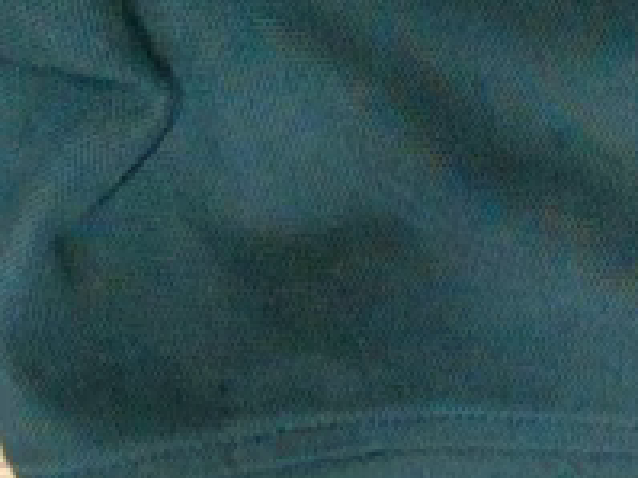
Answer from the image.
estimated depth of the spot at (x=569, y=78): 0.167 m
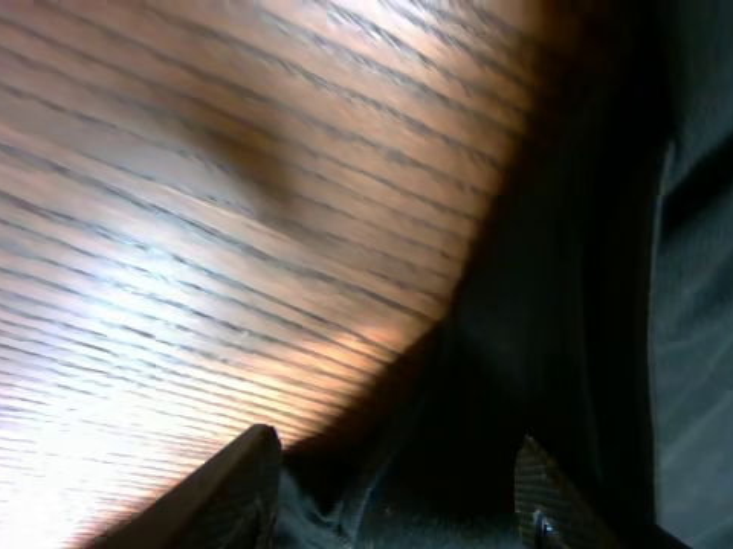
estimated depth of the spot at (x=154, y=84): 0.092 m
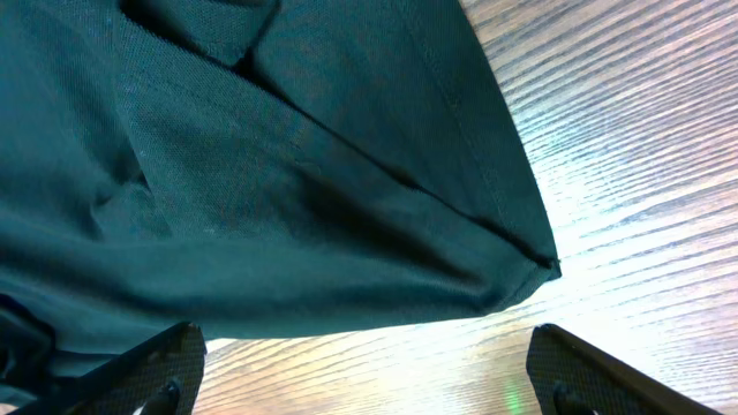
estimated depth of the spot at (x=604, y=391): 0.066 m
